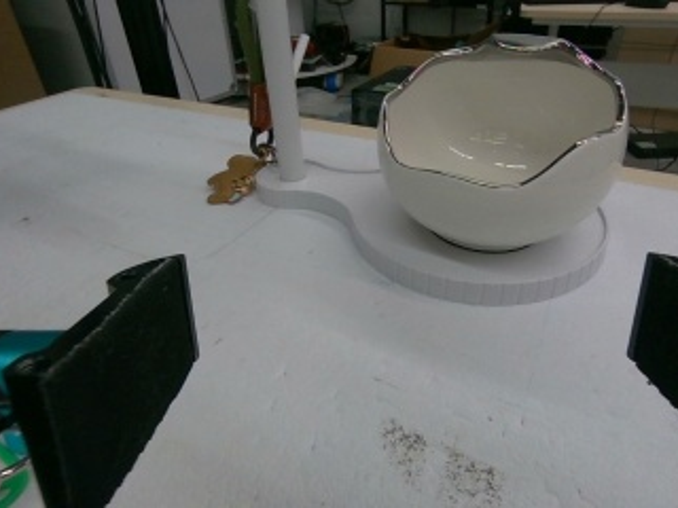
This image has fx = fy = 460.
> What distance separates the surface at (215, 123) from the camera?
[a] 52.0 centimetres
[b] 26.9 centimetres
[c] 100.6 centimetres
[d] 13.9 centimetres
[a] 52.0 centimetres
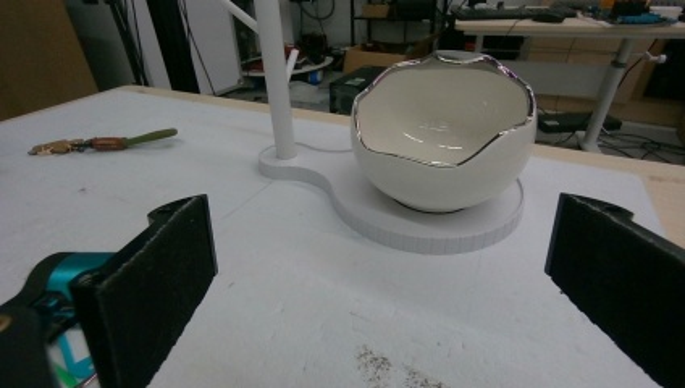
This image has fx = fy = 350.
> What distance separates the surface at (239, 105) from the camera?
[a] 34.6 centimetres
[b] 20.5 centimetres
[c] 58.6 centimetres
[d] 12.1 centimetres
[c] 58.6 centimetres
